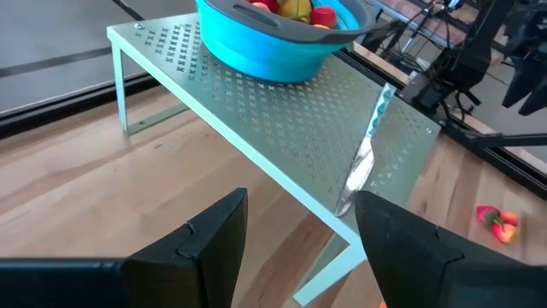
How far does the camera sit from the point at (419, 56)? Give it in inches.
About 104.2 inches
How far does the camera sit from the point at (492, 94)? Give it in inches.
About 127.3 inches
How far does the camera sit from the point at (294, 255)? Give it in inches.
About 13.3 inches
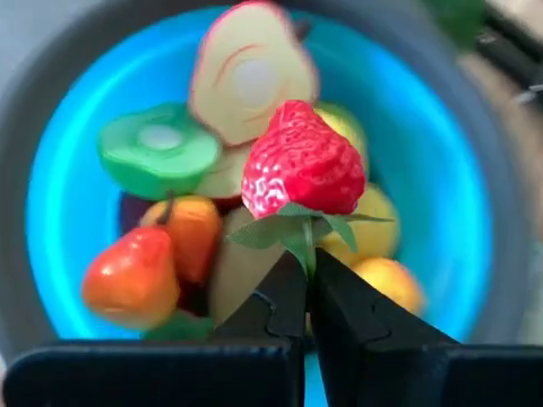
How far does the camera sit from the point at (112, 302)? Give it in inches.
About 4.5 inches
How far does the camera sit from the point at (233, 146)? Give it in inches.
About 6.6 inches
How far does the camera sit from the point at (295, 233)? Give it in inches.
About 3.9 inches
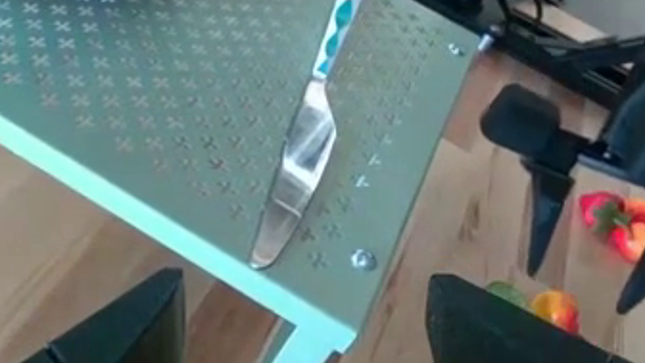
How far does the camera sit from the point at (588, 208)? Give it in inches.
About 21.7 inches
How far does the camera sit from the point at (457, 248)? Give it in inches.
About 18.7 inches
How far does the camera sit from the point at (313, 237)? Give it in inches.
About 8.7 inches
